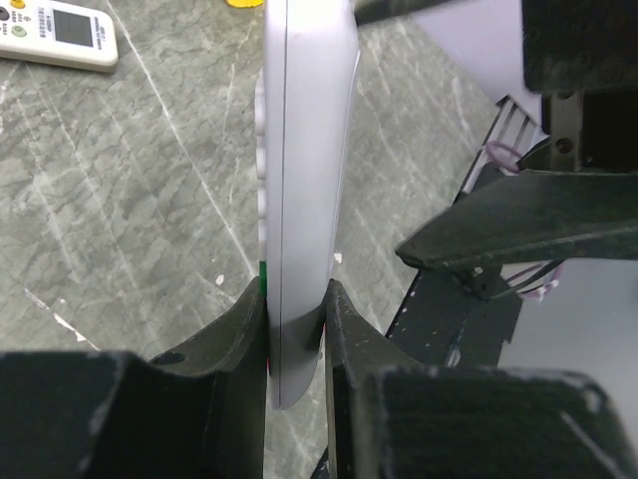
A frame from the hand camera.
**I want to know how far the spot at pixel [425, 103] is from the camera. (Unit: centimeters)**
Estimated at 50.5 centimeters.

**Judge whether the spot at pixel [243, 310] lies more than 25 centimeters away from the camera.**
No.

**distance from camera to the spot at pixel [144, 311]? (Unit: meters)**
Around 0.250 meters.

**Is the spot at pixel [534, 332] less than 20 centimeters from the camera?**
No.

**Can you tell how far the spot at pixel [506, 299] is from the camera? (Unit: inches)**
Somewhere near 16.6 inches.

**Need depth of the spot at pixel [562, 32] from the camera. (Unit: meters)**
I'd estimate 0.124 meters.

